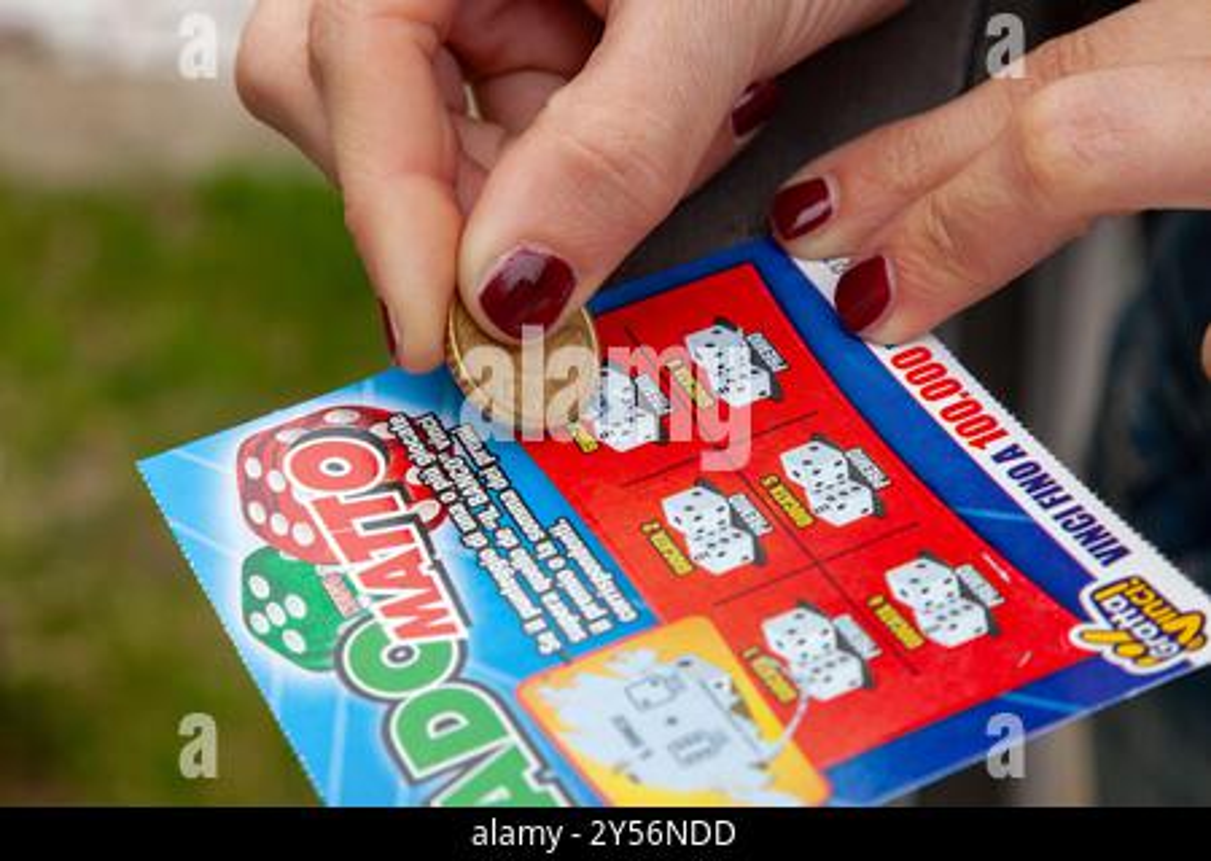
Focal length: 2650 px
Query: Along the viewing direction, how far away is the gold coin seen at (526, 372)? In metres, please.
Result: approx. 0.371m
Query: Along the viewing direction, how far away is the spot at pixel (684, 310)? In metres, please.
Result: approx. 0.388m
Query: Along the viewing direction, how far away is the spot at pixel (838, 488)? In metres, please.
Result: approx. 0.360m
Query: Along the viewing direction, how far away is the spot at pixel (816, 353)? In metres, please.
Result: approx. 0.381m
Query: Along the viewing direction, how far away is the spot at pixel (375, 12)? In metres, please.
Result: approx. 0.396m
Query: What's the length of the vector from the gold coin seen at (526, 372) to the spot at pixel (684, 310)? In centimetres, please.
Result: approx. 3.0cm
